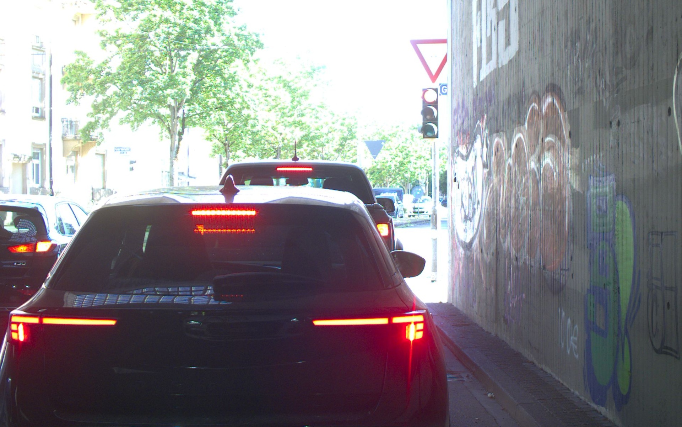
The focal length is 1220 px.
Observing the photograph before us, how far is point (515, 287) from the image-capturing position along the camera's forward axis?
1142cm

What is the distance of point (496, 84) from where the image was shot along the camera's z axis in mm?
12685

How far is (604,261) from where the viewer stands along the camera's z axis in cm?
793

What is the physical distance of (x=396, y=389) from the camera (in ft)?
14.6

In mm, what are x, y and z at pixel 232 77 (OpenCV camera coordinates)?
(-4970, -6092, 56914)

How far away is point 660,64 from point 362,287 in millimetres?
2858

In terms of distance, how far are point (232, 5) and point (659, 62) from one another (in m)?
49.2

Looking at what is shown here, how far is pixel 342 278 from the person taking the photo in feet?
15.1

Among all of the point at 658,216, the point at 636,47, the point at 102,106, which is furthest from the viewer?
the point at 102,106

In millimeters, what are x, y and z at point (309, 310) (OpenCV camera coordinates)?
(-105, 362, 4388)

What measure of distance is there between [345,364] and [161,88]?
51027mm

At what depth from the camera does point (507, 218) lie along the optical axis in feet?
39.0

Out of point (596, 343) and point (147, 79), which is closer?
point (596, 343)

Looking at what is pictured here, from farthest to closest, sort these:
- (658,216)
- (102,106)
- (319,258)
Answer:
(102,106) > (658,216) > (319,258)

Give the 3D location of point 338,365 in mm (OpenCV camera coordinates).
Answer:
(-2, 548, 4308)

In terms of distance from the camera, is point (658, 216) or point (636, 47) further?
point (636, 47)

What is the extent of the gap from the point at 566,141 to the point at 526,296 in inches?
90.7

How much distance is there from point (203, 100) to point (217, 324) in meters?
55.6

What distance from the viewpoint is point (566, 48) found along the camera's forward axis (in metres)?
9.05

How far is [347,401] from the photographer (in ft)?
14.4

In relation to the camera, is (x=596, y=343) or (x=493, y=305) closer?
(x=596, y=343)

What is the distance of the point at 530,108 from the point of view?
10609 mm

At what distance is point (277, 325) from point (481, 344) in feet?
25.1
